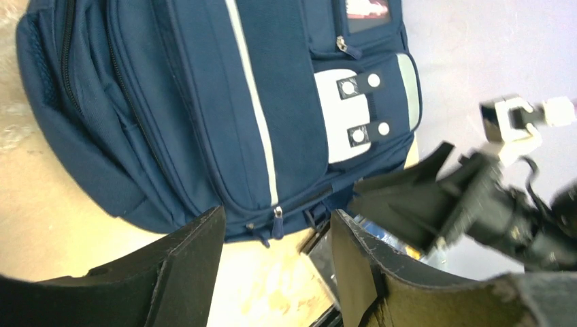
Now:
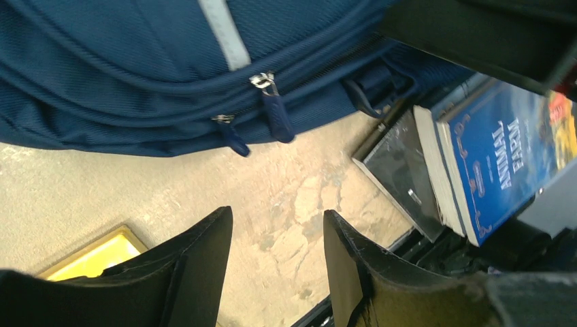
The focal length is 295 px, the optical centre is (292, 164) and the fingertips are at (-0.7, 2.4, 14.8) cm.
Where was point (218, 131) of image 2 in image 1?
[249, 232]
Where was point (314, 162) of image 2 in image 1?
[280, 254]
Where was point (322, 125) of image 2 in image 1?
[289, 233]
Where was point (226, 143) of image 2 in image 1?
[254, 238]
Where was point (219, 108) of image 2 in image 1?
[252, 221]
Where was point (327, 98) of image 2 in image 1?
[296, 219]
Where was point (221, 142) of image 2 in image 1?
[251, 238]
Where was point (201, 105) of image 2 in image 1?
[245, 218]
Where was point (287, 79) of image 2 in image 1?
[283, 208]
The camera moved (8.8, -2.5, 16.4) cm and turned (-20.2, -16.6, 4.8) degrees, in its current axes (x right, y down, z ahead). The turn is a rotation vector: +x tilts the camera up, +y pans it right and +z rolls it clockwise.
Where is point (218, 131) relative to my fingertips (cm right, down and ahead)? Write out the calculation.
Same point in image 1: (249, 232)
Lens distortion: small
Corrected for the turn = (249, 232) rotated by (20.2, 16.6, -4.8) degrees = (337, 126)
Disparity in x = 337 - 218 = 119 px
Pixels from centre = 337 - 292 = 45 px
Depth = (focal length · move right - pixels from centre · move ahead) / disparity = (295 · 8.8 - 45 · 16.4) / 119 = (2596 - 738) / 119 = 1858 / 119 = 15.6 cm
Right of the camera = (x - centre x) · depth / focal length = (218 - 292) · 15.6 / 295 = -3.9 cm
Down from the camera = (y - centre y) · depth / focal length = (131 - 164) · 15.6 / 295 = -1.7 cm
Offset = (right, down, depth) - fingertips = (-3.9, -1.7, 15.6) - (-0.7, 2.4, 14.8) = (-3.2, -4.1, 0.8) cm
Would the fingertips close on that exact spot? no
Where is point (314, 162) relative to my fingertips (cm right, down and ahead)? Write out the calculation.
Same point in image 1: (280, 254)
Lens distortion: small
Corrected for the turn = (280, 254) rotated by (20.2, 16.6, -4.8) degrees = (370, 145)
Disparity in x = 370 - 314 = 56 px
Pixels from centre = 370 - 292 = 78 px
Depth = (focal length · move right - pixels from centre · move ahead) / disparity = (295 · 8.8 - 78 · 16.4) / 56 = (2596 - 1279.2) / 56 = 1316.8 / 56 = 23.5 cm
Right of the camera = (x - centre x) · depth / focal length = (314 - 292) · 23.5 / 295 = 1.8 cm
Down from the camera = (y - centre y) · depth / focal length = (162 - 164) · 23.5 / 295 = -0.2 cm
Offset = (right, down, depth) - fingertips = (1.8, -0.2, 23.5) - (-0.7, 2.4, 14.8) = (2.5, -2.6, 8.7) cm
Would the fingertips close on that exact spot? no
